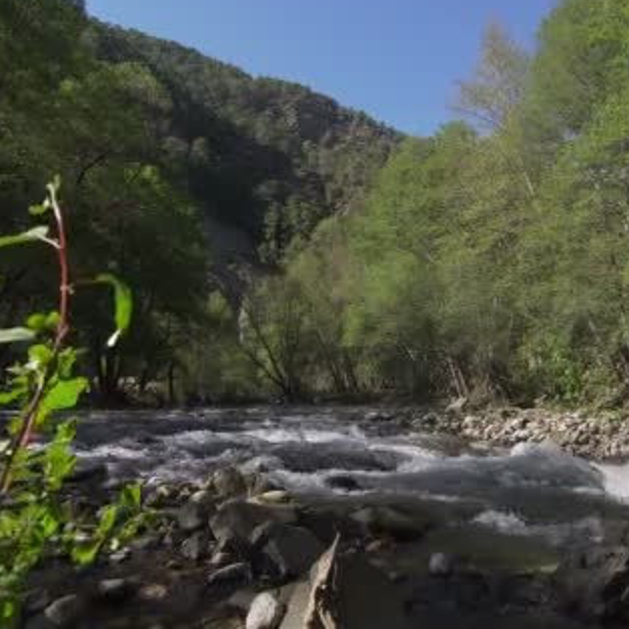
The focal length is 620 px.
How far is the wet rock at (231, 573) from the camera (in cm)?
534.8
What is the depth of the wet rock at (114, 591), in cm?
498.0
